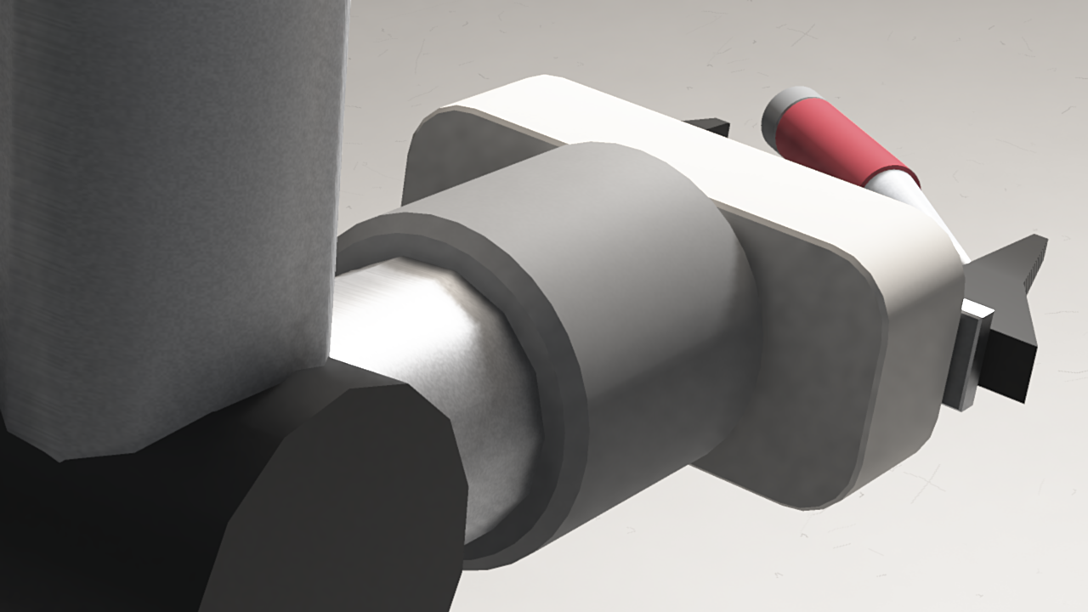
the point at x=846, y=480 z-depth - 53 centimetres
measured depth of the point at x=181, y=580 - 40 centimetres
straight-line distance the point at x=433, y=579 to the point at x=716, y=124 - 22 centimetres
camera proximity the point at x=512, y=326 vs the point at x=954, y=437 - The point at x=512, y=326
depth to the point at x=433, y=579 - 45 centimetres
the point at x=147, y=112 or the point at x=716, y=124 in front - The point at x=147, y=112
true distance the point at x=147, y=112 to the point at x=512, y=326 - 11 centimetres
